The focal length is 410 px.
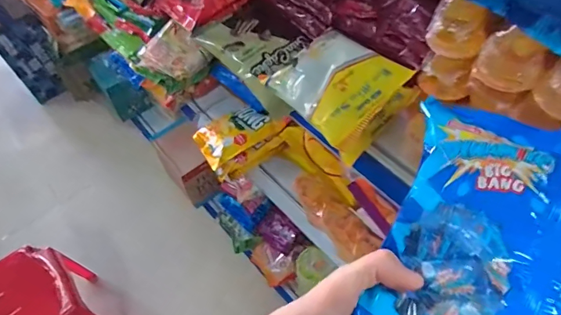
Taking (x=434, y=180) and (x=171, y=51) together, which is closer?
(x=434, y=180)

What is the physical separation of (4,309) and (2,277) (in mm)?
82

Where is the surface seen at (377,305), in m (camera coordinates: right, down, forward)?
(0.061, 0.092, 0.259)

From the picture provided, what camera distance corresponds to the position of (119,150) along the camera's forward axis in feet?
6.665

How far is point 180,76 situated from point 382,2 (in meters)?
0.578

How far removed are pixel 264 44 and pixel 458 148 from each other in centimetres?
42.6

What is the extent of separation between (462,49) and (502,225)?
26.9 centimetres

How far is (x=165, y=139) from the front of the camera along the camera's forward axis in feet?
4.609

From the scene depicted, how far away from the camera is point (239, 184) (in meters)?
1.264

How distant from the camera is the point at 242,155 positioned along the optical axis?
2.978ft

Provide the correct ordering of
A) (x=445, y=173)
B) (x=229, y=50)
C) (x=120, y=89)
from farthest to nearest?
(x=120, y=89) → (x=229, y=50) → (x=445, y=173)

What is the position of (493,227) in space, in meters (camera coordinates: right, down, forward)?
(0.118, 0.039, 0.226)

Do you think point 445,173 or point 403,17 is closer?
point 445,173

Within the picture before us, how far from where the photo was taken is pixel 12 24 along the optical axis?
1677 millimetres

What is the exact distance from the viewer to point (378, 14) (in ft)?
1.697

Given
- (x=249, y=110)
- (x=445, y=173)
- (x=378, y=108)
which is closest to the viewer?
(x=445, y=173)

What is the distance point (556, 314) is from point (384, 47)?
0.385 m

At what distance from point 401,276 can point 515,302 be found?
61mm

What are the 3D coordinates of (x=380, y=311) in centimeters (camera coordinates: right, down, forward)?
(6.2, 9.5, 25.7)

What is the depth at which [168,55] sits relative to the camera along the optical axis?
1020mm

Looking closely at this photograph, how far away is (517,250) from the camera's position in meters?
0.219

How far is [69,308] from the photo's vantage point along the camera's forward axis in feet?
3.546
